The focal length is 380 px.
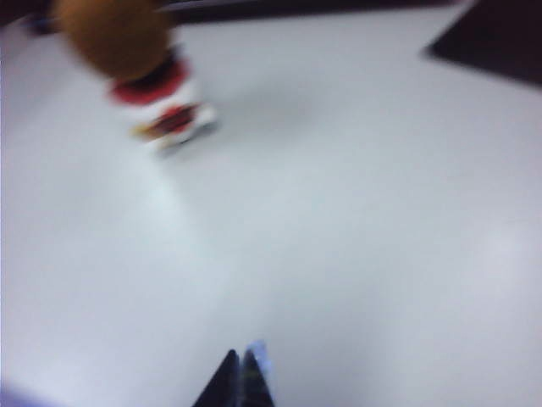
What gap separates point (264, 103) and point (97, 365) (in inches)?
7.37

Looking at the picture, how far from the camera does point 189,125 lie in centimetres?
24.5

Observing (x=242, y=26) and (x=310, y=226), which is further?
(x=242, y=26)

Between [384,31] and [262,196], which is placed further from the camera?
[384,31]

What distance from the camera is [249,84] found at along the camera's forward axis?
0.289 m

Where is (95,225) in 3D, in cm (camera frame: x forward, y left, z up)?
(23.0, 10.8, -1.4)

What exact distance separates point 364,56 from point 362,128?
0.078 m

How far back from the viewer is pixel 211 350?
0.559 feet

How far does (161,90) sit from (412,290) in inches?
6.72

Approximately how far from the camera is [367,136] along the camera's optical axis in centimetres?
23.2

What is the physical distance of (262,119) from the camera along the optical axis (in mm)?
262

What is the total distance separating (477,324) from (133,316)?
0.505 ft

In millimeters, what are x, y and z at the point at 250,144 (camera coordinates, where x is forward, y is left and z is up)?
(248, 17, 37)

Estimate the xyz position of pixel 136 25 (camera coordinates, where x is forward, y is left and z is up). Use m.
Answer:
(0.192, 0.069, 0.088)

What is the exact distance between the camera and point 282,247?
0.643ft

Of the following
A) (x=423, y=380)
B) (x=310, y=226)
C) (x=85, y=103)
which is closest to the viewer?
(x=423, y=380)

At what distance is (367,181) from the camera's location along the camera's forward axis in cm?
21.1

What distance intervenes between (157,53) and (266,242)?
0.116 m

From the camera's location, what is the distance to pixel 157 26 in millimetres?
200

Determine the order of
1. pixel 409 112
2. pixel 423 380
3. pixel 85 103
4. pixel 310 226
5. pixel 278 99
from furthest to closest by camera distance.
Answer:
pixel 85 103
pixel 278 99
pixel 409 112
pixel 310 226
pixel 423 380

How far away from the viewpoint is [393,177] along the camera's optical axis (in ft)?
0.688

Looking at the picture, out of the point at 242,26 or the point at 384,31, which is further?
the point at 242,26

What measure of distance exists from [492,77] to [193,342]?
0.234m
